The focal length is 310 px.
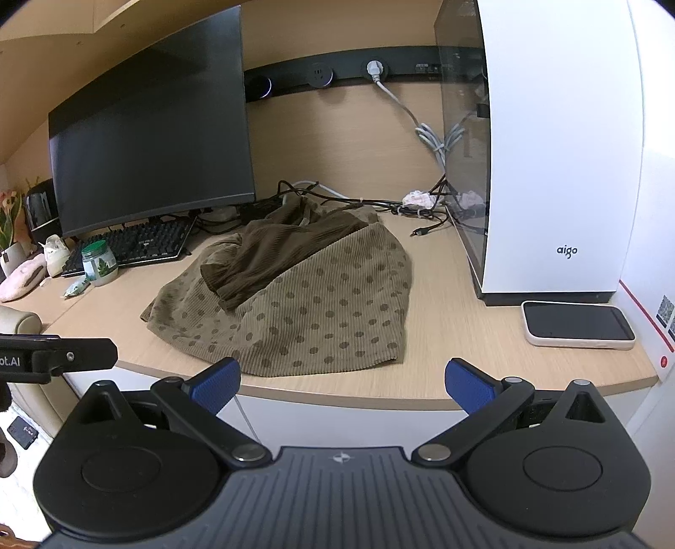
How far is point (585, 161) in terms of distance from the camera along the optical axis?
23.3 centimetres

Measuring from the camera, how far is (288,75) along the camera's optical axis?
0.59 m

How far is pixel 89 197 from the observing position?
2.025 feet

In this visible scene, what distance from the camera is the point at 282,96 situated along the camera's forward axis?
2.073ft

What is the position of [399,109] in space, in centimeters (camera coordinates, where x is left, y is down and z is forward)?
(-12.7, -39.5, 60.7)

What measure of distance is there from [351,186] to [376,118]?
172mm

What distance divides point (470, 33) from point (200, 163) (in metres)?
0.52

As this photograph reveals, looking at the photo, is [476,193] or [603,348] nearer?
[603,348]

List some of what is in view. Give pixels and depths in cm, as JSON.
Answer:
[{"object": "white computer case", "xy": [549, 161], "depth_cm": 24.5}, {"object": "wooden desk", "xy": [439, 279], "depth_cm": 40.9}, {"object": "phone", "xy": [578, 325], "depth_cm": 27.2}]

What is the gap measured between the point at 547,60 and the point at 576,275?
0.802 feet

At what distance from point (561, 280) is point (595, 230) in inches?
2.90

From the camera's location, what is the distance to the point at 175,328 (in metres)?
0.36

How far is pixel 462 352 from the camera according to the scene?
284 millimetres

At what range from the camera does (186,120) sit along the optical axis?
0.51 meters

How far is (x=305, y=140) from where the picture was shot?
2.232 ft

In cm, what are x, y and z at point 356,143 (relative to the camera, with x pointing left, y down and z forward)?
(-3.3, -32.9, 66.5)

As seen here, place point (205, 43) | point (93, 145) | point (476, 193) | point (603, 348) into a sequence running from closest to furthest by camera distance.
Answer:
1. point (603, 348)
2. point (476, 193)
3. point (205, 43)
4. point (93, 145)

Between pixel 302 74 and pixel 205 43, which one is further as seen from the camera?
pixel 302 74
